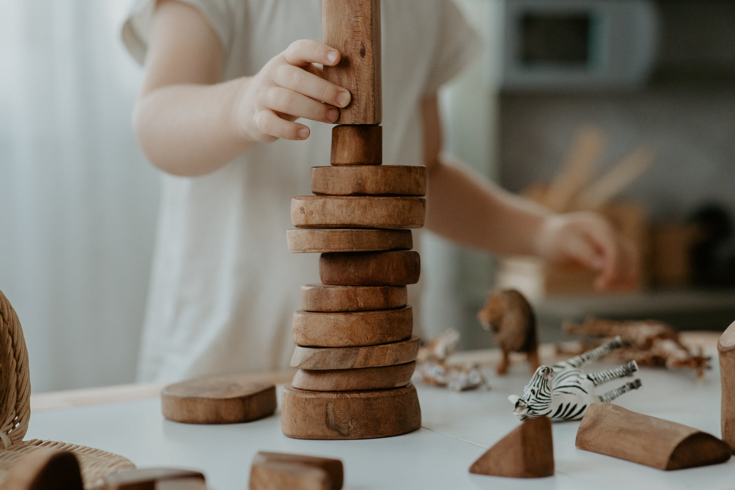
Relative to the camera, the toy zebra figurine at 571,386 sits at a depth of 0.739 m.
